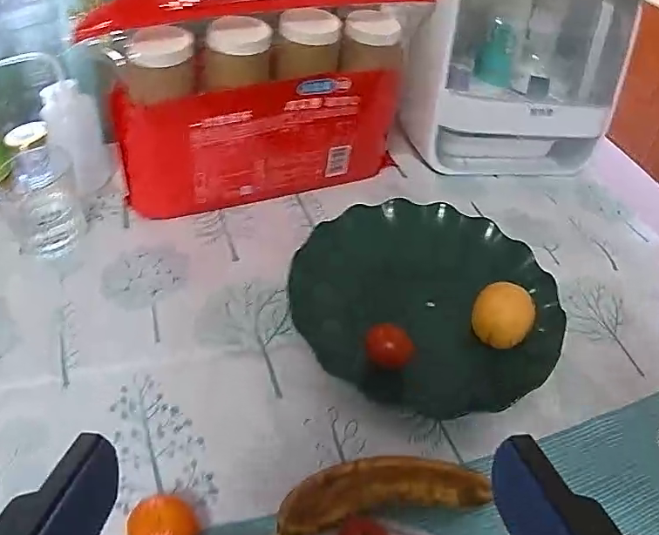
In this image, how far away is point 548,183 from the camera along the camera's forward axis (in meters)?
0.636

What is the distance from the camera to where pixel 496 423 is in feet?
1.276

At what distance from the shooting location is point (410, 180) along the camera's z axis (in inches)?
24.09

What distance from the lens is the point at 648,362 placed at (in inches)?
17.30

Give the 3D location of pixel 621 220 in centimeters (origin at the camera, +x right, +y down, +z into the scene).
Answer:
(36.3, -6.3, 59.6)

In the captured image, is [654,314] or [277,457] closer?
[277,457]

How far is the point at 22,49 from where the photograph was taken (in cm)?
54.3

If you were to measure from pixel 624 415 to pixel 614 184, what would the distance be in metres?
0.379

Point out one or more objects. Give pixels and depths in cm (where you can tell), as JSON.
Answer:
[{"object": "glass", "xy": [45, 201]}, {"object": "dark green scalloped bowl", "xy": [346, 267], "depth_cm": 48.3}, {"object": "small red fruit", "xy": [390, 345], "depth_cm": 40.0}, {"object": "white dish cabinet", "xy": [520, 57], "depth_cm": 54.1}, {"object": "brown-spotted banana", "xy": [381, 489], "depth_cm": 31.5}, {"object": "yellow-orange fruit", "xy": [503, 314], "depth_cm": 41.2}]

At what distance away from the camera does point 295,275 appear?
0.452 meters

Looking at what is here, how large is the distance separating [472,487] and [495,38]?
44.3 centimetres

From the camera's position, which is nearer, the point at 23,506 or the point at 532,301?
the point at 23,506

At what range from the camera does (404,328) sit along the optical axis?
17.40 inches

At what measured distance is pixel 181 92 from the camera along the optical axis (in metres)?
0.427

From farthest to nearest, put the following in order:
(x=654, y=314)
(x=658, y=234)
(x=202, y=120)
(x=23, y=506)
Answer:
(x=658, y=234), (x=654, y=314), (x=202, y=120), (x=23, y=506)

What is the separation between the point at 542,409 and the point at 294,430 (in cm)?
20.0

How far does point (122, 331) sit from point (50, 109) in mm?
262

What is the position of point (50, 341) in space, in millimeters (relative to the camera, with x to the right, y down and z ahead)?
(-237, 61, 411)
